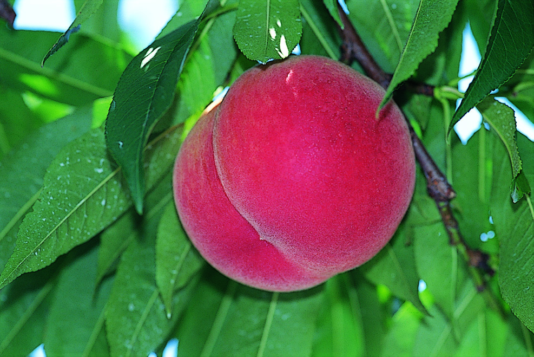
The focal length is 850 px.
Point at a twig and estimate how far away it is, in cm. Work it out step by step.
Location: (421, 152)
Edge pixels: (341, 9), (483, 289)
Apparent span = sqrt((483 - 341)^2 + (289 - 9)^2) = 314 px
Physical span: about 11.5 cm
Depth = focal length * physical span / apparent span = 850 * 11.5 / 314 = 31.1 cm
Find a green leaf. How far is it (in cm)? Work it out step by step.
Location: (144, 102)
Edge pixels: (136, 209), (188, 22)
Apparent span = sqrt((188 - 136)^2 + (209 - 22)^2) = 194 px
Physical span: about 5.6 cm
Depth = focal length * physical span / apparent span = 850 * 5.6 / 194 = 24.5 cm
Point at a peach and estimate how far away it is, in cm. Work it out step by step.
Location: (295, 174)
Edge pixels: (196, 246), (394, 103)
Apparent span = sqrt((394 - 196)^2 + (246 - 103)^2) = 244 px
Physical span: about 7.5 cm
Depth = focal length * physical span / apparent span = 850 * 7.5 / 244 = 26.1 cm
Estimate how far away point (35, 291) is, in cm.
36.8
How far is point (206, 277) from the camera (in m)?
0.382
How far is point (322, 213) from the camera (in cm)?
25.6
